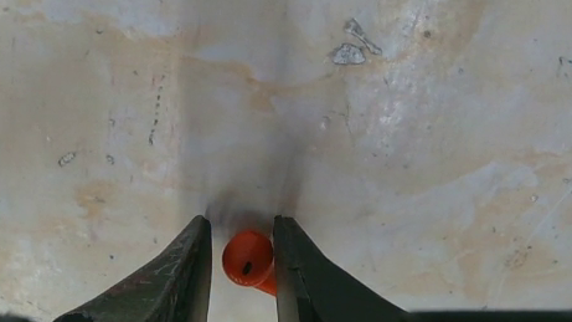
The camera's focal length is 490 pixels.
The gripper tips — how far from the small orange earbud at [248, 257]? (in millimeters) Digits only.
10
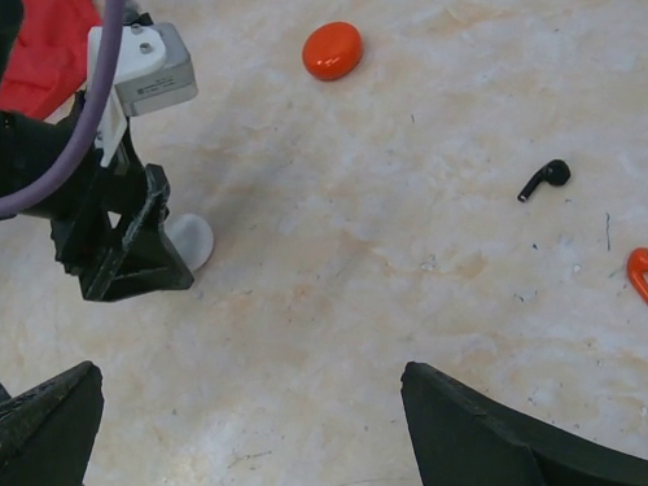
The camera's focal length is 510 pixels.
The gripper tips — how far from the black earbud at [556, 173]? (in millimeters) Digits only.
261
